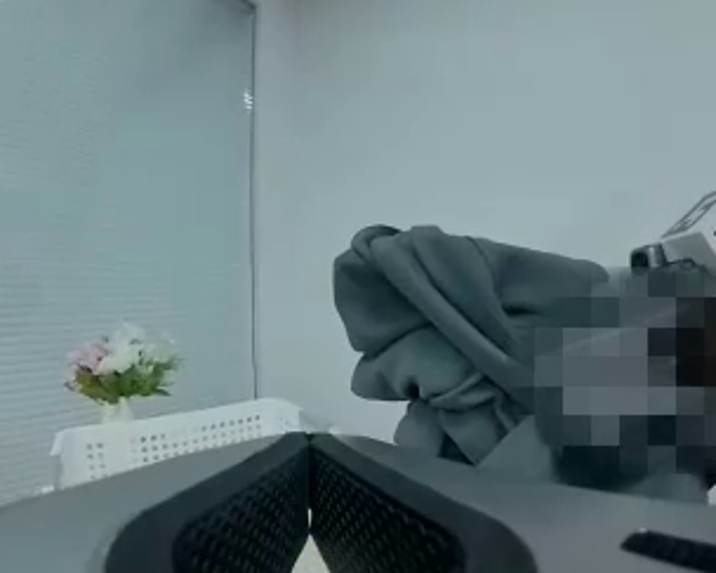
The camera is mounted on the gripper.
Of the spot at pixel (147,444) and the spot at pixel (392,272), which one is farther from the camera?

the spot at pixel (147,444)

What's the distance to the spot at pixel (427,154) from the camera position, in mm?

1222 mm

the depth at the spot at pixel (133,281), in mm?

887 mm

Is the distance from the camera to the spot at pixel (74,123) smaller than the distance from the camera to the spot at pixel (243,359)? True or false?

true

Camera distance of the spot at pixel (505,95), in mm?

1099 mm

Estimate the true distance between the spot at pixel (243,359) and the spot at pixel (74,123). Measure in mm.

947 mm

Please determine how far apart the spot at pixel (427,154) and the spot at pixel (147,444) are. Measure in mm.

1189 mm

